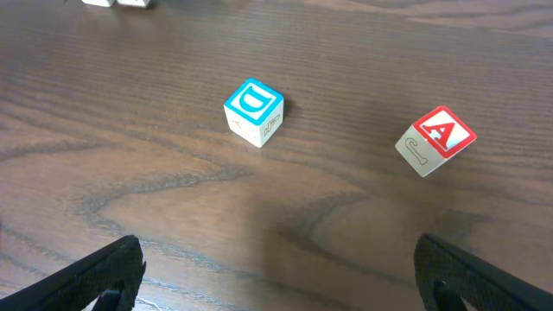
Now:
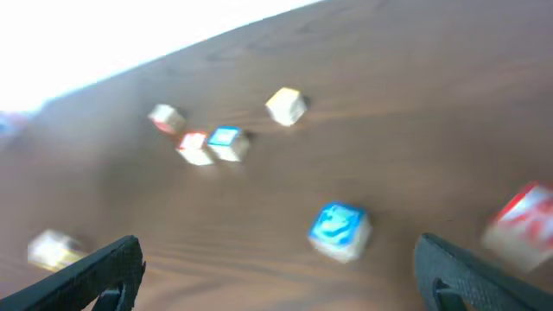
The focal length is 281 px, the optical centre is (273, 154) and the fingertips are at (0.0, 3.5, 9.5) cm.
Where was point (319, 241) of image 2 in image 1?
[235, 113]
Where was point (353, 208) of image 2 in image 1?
[272, 91]
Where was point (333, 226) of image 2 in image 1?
[252, 103]
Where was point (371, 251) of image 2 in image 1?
[279, 139]
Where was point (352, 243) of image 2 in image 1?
[264, 125]
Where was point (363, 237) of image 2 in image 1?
[275, 124]
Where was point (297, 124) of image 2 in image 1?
out of view
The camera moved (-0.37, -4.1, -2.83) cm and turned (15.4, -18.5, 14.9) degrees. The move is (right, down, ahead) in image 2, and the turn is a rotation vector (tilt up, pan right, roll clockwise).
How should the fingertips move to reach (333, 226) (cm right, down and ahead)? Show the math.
In image 1: (252, 103)
Lens distortion: small
Without the rotation = (252, 103) rotated by (-15.4, 18.5, -14.9) degrees = (341, 174)
Parallax in y = 174 − 226 = -52 px
Pixels from centre = 174 − 154 = 20 px
Depth = (focal length × move down − pixels from centre × move ahead) / parallax = (281 × (-4.1) − 20 × (-2.83)) / (-52) = (-1152.1 − (-56.6)) / (-52) = -1095.5 / (-52) = 21.1 cm
Right of the camera = (x − centre x) × depth / focal length = (333 − 273) × 21.1 / 281 = 4.5 cm
Down from the camera = (y − centre y) × depth / focal length = (226 − 154) × 21.1 / 281 = 5.4 cm
Offset = (right, down, depth) − fingertips = (4.5, 5.4, 21.1) − (0.0, 3.5, 9.5) = (4.5, 1.9, 11.6) cm
Would the fingertips close on that exact spot? no
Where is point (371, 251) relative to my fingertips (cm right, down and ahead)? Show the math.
In image 1: (279, 139)
Lens distortion: small
Without the rotation = (279, 139) rotated by (-15.4, 18.5, -14.9) degrees = (380, 203)
Parallax in y = 203 − 251 = -48 px
Pixels from centre = 203 − 154 = 49 px
Depth = (focal length × move down − pixels from centre × move ahead) / parallax = (281 × (-4.1) − 49 × (-2.83)) / (-48) = (-1152.1 − (-138.67)) / (-48) = -1013.43 / (-48) = 21.1 cm
Right of the camera = (x − centre x) × depth / focal length = (371 − 273) × 21.1 / 281 = 7.4 cm
Down from the camera = (y − centre y) × depth / focal length = (251 − 154) × 21.1 / 281 = 7.3 cm
Offset = (right, down, depth) − fingertips = (7.4, 7.3, 21.1) − (0.0, 3.5, 9.5) = (7.4, 3.8, 11.6) cm
Would the fingertips close on that exact spot? no
